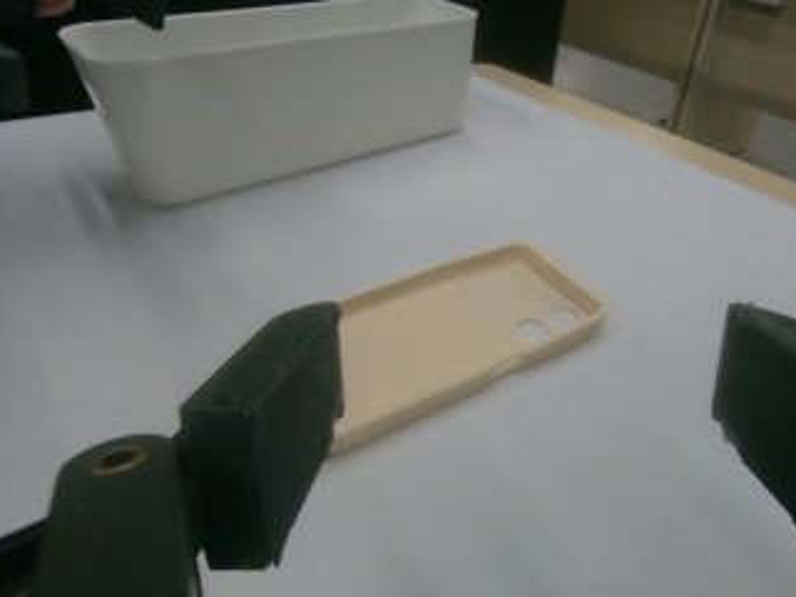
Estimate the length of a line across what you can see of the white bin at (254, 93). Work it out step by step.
Physical size ~ 25.9 cm
Edge pixels: (103, 115), (467, 83)
Apparent size = sqrt((467 - 103)**2 + (115 - 83)**2) = 365 px
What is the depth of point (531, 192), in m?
0.401
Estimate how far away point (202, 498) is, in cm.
6.5
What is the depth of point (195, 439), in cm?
6.3
